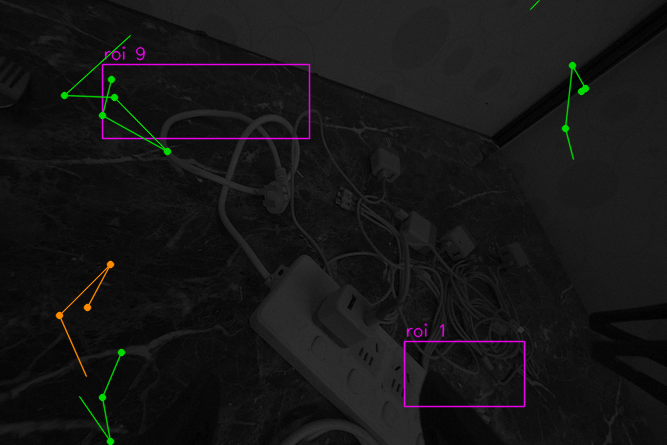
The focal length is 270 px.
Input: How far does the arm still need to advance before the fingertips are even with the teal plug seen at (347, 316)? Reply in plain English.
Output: The along-axis distance from the fingertips to the teal plug seen at (347, 316) works out to 9.7 centimeters.
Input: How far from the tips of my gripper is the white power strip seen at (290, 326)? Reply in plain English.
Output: Measured from the fingertips, the white power strip seen at (290, 326) is 14.0 centimeters away.
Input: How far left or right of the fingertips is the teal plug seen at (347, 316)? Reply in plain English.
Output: The left/right gap between the gripper fingers and the teal plug seen at (347, 316) measures 2.4 centimeters to the right.
